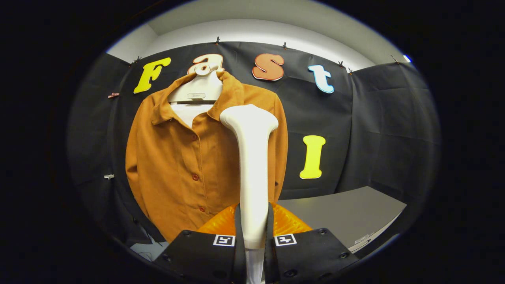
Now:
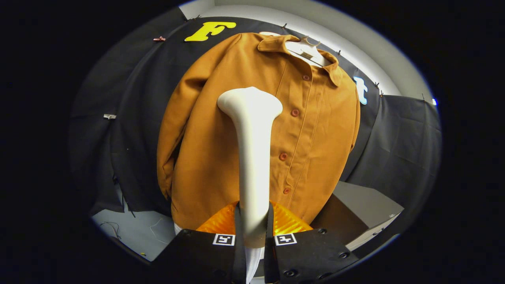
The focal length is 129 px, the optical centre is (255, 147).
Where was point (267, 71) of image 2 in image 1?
[165, 145]
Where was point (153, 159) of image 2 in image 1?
hidden
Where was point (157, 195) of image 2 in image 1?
hidden
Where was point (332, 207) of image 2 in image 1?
hidden
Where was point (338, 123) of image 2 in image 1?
hidden
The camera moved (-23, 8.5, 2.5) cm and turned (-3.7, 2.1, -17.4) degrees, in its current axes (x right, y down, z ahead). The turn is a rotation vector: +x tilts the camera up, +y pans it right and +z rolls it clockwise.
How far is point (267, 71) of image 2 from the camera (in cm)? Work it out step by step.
In image 1: (165, 145)
Lens distortion: too large to triangulate
Depth ≈ 21.1 cm
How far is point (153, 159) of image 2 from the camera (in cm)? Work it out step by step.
In image 1: hidden, so can't triangulate
Depth ≈ 54.9 cm
